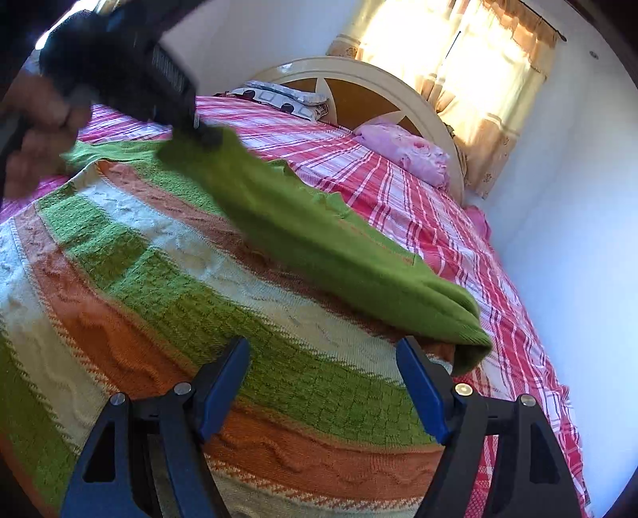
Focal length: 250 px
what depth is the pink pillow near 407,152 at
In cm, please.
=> 112.7 cm
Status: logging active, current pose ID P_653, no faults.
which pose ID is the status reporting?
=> The reported pose ID is P_653.
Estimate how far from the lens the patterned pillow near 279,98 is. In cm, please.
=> 121.7 cm
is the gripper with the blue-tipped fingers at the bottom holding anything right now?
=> No, its jaws are open and empty
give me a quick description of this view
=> A striped green, orange and cream knitted garment is spread on a bed with a pink checked sheet, with an open gripper in front and a hand with a second black tool at the upper left.
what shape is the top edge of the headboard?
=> Curved, like an arch
